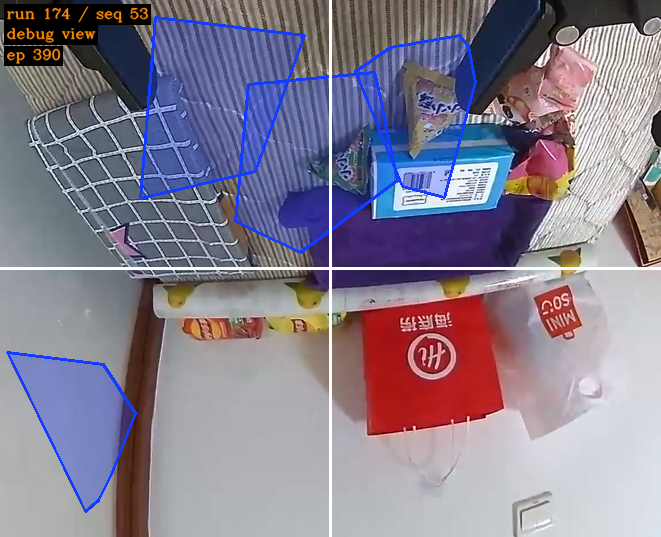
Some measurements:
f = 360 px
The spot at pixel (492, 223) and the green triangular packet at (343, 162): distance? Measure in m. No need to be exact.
0.29
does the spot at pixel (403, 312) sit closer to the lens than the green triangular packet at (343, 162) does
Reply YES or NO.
NO
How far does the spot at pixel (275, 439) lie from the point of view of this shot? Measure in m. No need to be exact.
0.65
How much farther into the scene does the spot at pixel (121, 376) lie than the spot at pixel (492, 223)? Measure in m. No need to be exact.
0.13
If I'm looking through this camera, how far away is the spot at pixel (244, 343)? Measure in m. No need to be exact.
0.76
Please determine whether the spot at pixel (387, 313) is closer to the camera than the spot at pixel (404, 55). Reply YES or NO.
NO
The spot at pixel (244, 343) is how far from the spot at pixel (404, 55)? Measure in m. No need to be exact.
0.65
